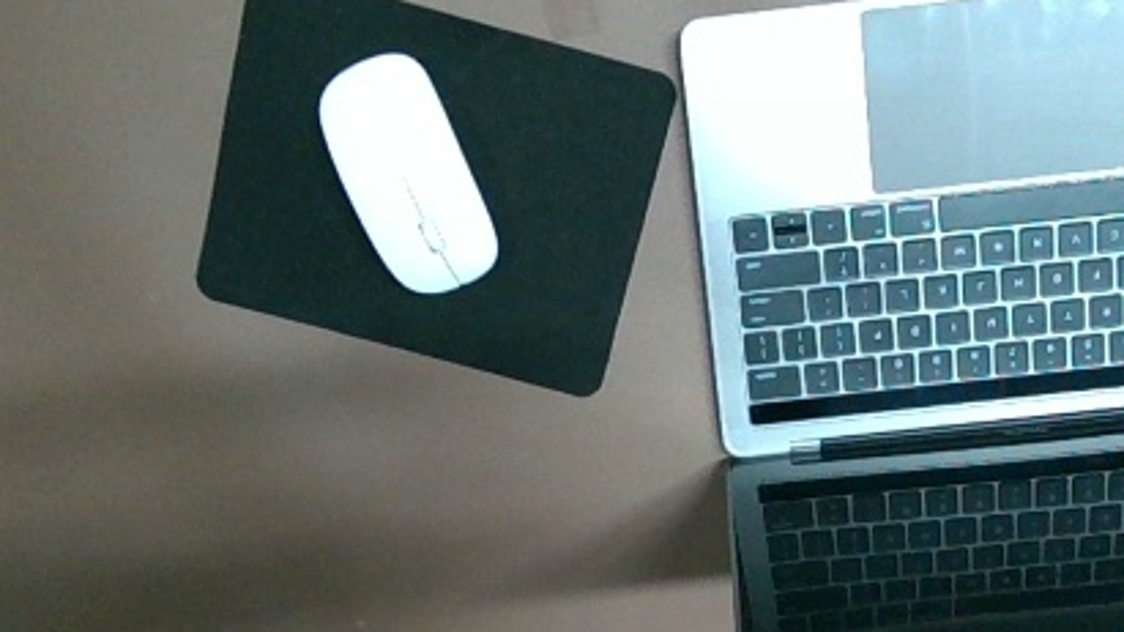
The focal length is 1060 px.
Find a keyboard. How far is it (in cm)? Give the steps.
Location: (1119, 280)
Opposite edges: (1012, 190), (1033, 392)
Span in the image = √((1033 − 1012)² + (392 − 190)²) = 203 px
Physical span ≈ 9.9 cm
Distance from the camera = focal length × physical span ÷ span in the image = 1060 × 9.9 ÷ 203 = 51.7 cm
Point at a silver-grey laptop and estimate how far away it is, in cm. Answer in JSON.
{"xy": [1035, 201], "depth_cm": 50.5}
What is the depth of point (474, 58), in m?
0.497
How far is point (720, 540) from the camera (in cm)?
55.2
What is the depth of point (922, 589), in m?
0.390
